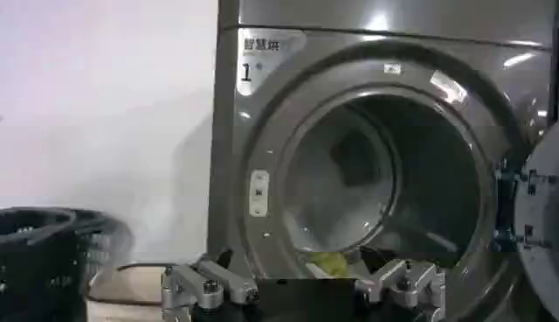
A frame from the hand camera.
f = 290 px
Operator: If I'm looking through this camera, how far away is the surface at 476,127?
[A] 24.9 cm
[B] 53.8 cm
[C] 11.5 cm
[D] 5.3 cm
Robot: [A]
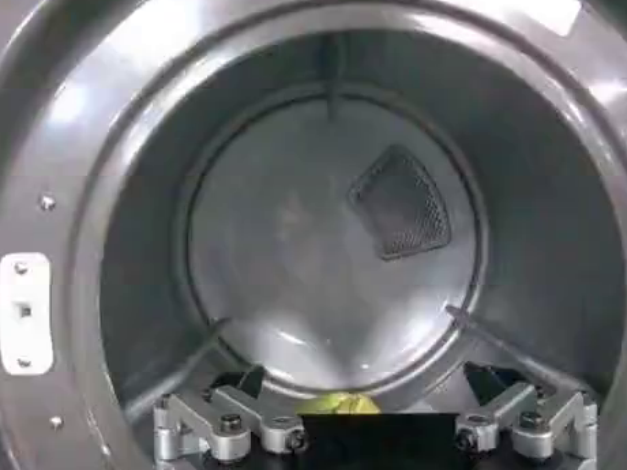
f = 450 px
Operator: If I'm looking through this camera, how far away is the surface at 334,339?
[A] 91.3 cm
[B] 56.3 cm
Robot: [A]
